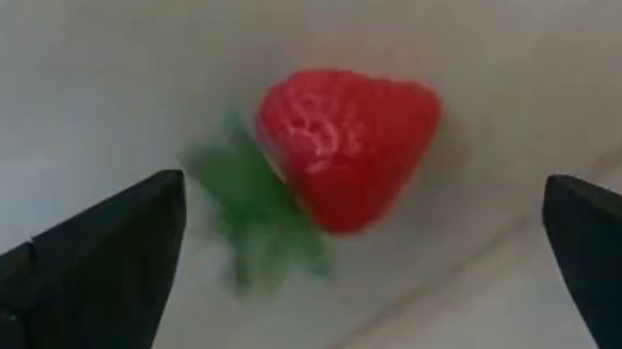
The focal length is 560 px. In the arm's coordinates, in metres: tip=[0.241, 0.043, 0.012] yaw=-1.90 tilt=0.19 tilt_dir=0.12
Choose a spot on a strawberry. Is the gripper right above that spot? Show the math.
Strawberry: at (342, 144)
Spot straight below the gripper: (367, 196)
Error right in the picture ≈ -0.005 m
Error up in the picture ≈ 0.013 m
Picture right, in the arm's axes = (cos(yaw), sin(yaw)) = (cos(-1.90), sin(-1.90)) = (-0.323, -0.946)
Picture up, in the arm's axes = (-sin(yaw), cos(yaw)) = (0.946, -0.323)
Move = error right · picture right + error up · picture up = -0.005 · (-0.323, -0.946) + 0.013 · (0.946, -0.323) = (0.014, 0.001) m
Target = tip + move = (0.241, 0.043) + (0.014, 0.001) = (0.255, 0.044) m
Distance to move = √(0.014² + 0.001²) = 0.014 m
Lined up (within 0.02 m)? 0.014 < 0.02, so yes
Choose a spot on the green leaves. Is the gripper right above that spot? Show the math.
Green leaves: at (251, 197)
Spot straight below the gripper: (367, 196)
Error right in the picture ≈ -0.027 m
Error up in the picture ≈ -0.006 m
Picture right, in the arm's axes = (cos(yaw), sin(yaw)) = (cos(-1.90), sin(-1.90)) = (-0.323, -0.946)
Picture up, in the arm's axes = (-sin(yaw), cos(yaw)) = (0.946, -0.323)
Move = error right · picture right + error up · picture up = -0.027 · (-0.323, -0.946) + (-0.006) · (0.946, -0.323) = (0.003, 0.027) m
Target = tip + move = (0.241, 0.043) + (0.003, 0.027) = (0.244, 0.070) m
Distance to move = √(0.003² + 0.027²) = 0.027 m
Lined up (within 0.02 m)? 0.027 ≥ 0.02, so no
